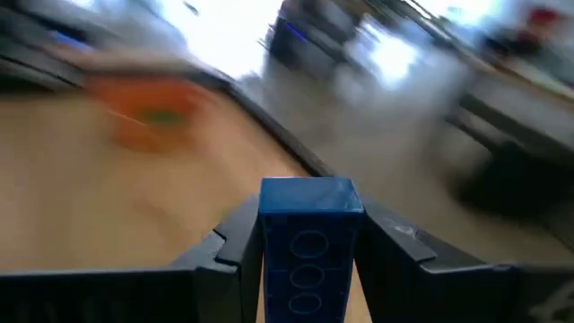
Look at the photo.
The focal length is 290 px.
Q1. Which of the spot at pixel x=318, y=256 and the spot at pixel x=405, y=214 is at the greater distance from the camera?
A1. The spot at pixel x=405, y=214

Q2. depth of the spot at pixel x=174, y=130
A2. 45.5 cm

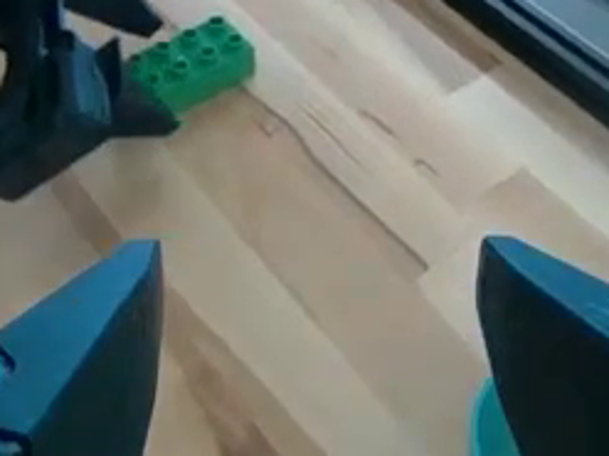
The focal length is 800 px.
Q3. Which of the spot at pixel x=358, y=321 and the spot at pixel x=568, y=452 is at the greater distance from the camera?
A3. The spot at pixel x=358, y=321

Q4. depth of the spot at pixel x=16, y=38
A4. 28.6 cm

